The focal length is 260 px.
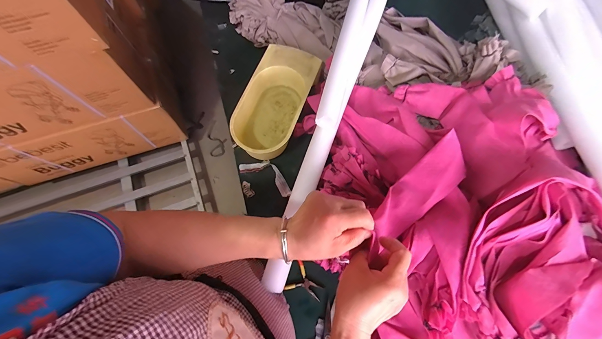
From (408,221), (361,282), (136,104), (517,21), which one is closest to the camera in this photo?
(361,282)

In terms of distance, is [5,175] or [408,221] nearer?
[408,221]

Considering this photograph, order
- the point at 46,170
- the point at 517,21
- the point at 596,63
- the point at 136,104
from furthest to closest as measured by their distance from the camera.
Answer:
the point at 46,170 > the point at 136,104 > the point at 517,21 > the point at 596,63

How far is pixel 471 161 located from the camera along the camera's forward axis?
1.645ft

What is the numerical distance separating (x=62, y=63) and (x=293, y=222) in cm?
82.7

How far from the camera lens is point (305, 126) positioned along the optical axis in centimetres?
63.2

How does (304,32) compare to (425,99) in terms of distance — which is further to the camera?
(304,32)

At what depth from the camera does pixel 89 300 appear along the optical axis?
0.182 m

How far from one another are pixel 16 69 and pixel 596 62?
1.359 metres

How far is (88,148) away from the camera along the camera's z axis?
1058 millimetres

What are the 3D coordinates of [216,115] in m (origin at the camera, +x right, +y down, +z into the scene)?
(-0.467, -0.297, 1.417)

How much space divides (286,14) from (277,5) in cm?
3.4

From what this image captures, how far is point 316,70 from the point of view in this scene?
0.637 meters

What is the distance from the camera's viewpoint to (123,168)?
119.5 centimetres

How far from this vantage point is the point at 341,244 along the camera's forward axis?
326 mm

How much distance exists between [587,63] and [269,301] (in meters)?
0.777

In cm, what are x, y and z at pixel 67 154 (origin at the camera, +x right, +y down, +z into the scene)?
(-95.0, -6.0, 104.7)

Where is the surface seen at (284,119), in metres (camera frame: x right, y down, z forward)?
(-0.045, -0.131, 0.682)

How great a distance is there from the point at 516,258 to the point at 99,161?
1475mm

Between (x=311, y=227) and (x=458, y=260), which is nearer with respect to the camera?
(x=311, y=227)

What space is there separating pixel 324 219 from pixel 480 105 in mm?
440

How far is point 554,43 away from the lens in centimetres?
55.0

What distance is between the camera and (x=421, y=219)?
0.447 meters
